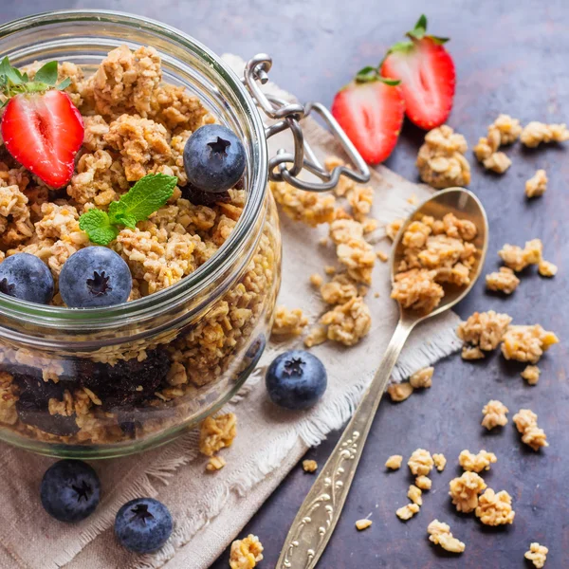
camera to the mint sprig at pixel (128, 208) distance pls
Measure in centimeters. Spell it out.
Twenty-nine centimetres
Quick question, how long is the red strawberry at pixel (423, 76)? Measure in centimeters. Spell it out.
Four centimetres
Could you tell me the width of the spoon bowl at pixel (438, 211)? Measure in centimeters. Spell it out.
Three centimetres
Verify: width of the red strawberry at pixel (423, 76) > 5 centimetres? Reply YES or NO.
NO
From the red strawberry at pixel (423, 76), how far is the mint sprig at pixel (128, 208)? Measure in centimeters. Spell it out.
Fifteen centimetres
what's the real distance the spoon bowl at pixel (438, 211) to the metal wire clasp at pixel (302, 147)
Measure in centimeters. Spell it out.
Eight centimetres
